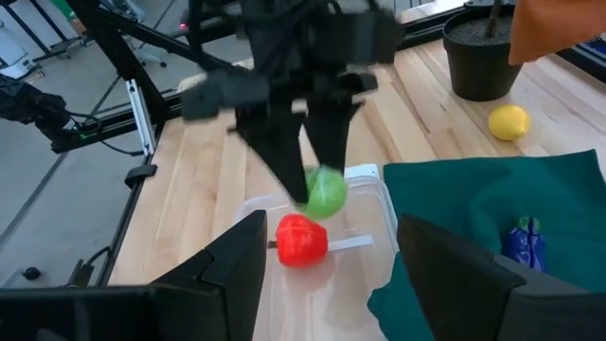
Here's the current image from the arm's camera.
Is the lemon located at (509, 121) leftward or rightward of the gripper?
Right
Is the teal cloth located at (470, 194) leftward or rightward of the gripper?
Right
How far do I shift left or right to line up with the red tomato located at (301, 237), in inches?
Left: 0.4 in
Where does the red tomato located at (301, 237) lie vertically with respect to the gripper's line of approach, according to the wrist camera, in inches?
Down: 4.7 in
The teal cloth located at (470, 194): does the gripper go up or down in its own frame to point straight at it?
Down
